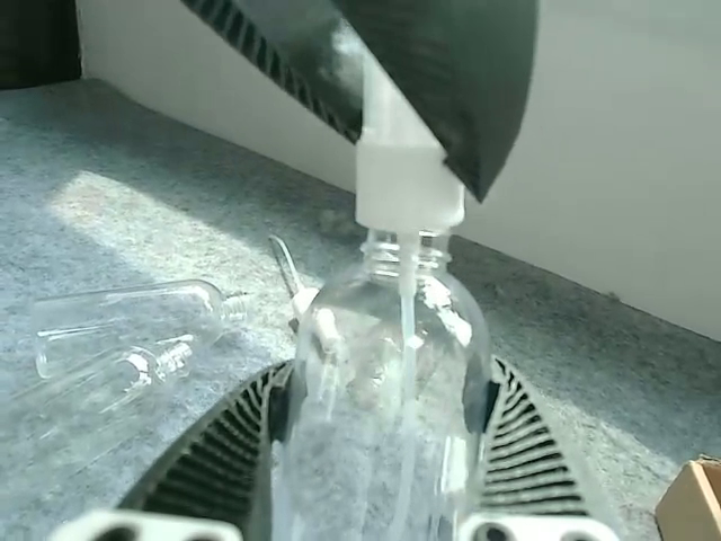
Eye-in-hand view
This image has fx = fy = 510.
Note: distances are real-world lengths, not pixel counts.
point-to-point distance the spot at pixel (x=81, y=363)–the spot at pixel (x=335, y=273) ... 193 mm
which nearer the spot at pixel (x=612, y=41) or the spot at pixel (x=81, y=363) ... the spot at pixel (x=81, y=363)
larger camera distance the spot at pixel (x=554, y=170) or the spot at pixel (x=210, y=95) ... the spot at pixel (x=210, y=95)
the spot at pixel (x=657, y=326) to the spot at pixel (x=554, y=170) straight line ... 156 mm
